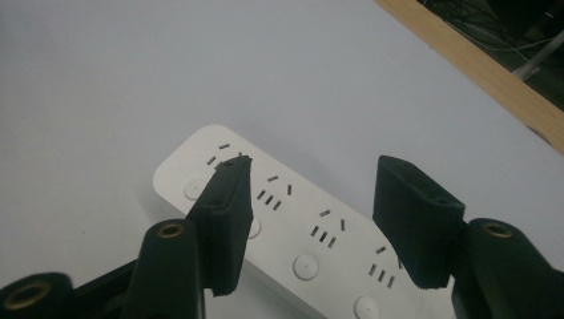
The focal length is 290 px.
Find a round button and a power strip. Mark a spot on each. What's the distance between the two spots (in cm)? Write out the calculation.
Round button: pixel (306, 267), depth: about 17.2 cm
Power strip: pixel (319, 255), depth: about 17.8 cm
Offset in the image plane: about 1.0 cm
Depth offset = 17.8 - 17.2 = 0.6 cm
Total distance = sqrt(offset in the image plane^2 + depth offset^2) = sqrt(1.0^2 + 0.6^2) = 1.2 cm
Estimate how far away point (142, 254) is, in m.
0.060
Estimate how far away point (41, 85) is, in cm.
24.9
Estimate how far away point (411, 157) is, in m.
0.268
